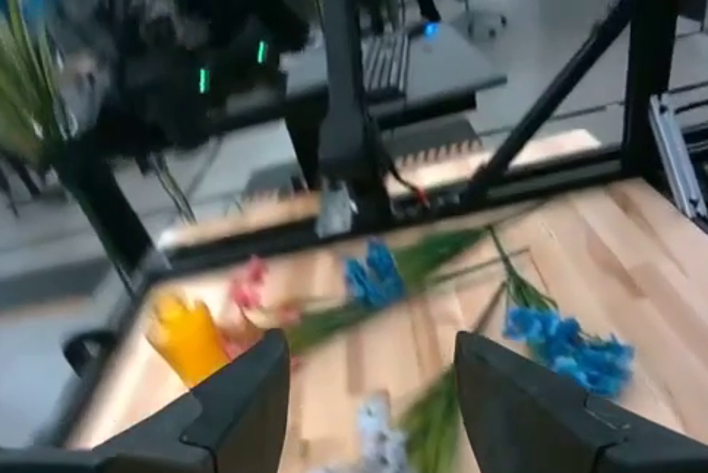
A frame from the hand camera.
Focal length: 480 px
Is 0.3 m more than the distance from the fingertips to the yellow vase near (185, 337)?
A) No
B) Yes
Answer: A
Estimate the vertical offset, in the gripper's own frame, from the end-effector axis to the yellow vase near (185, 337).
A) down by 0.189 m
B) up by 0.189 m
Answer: A
